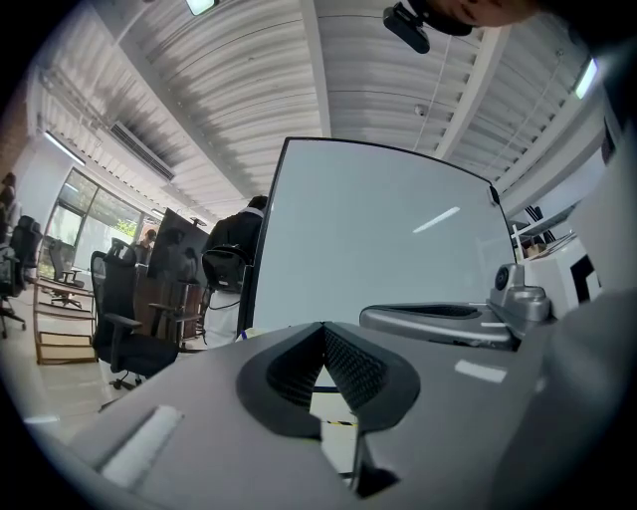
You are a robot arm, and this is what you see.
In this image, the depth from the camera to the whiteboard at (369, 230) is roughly 43.2 centimetres.
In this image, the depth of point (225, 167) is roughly 195.8 centimetres.
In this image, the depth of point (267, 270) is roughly 39.8 centimetres.
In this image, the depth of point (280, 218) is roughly 44.1 centimetres.
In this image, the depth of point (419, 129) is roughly 127.8 centimetres.
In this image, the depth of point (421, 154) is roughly 53.8 centimetres.
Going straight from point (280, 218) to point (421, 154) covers 68.4 centimetres.
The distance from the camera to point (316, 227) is 43.4 centimetres.
